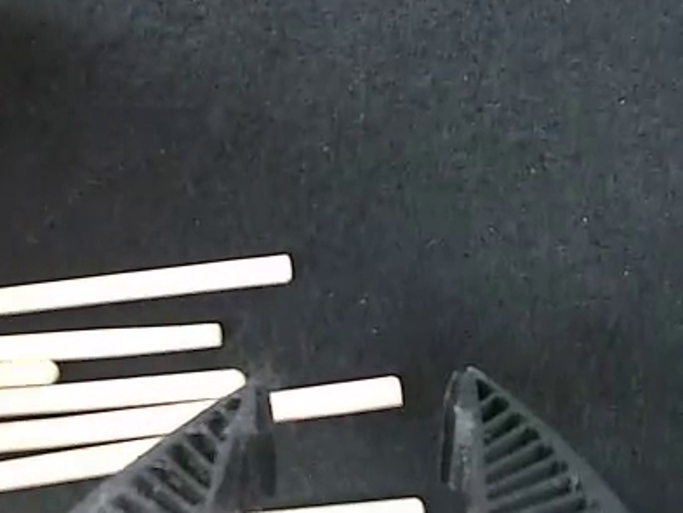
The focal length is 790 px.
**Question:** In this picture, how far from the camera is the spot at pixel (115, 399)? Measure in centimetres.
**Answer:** About 16.9 cm.

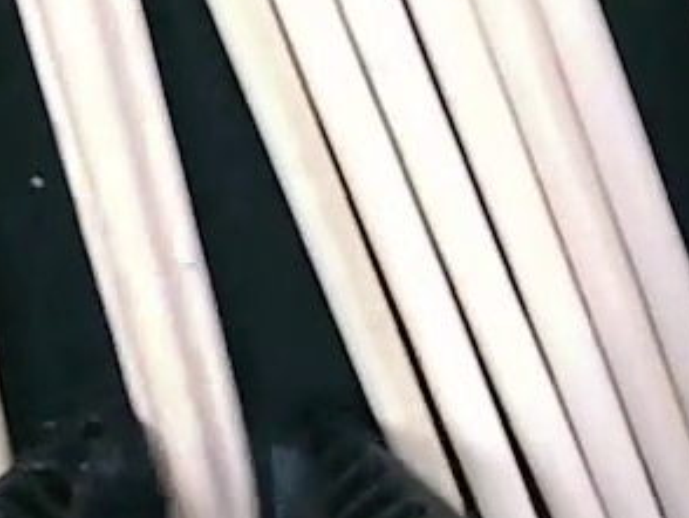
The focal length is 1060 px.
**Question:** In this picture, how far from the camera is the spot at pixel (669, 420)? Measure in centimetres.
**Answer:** About 12.4 cm.

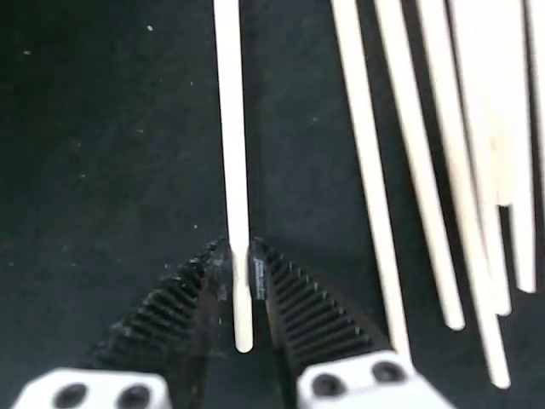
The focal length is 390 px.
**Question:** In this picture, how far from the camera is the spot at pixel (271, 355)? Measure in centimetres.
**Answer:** About 13.9 cm.

